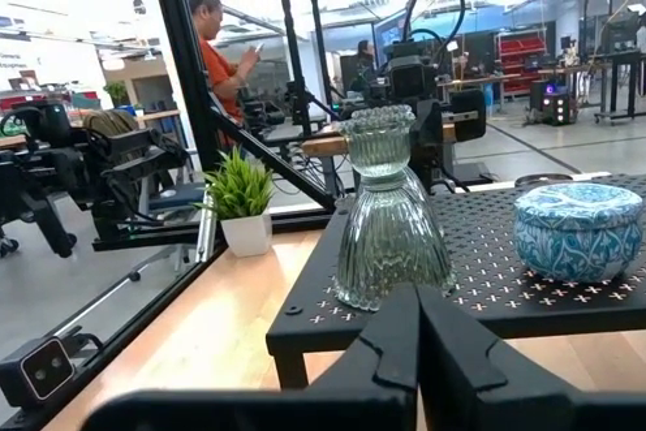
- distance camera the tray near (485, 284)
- 221 mm
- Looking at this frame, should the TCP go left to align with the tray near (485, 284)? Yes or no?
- No
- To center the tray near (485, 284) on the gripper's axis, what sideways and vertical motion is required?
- Right: 45 mm, down: 46 mm
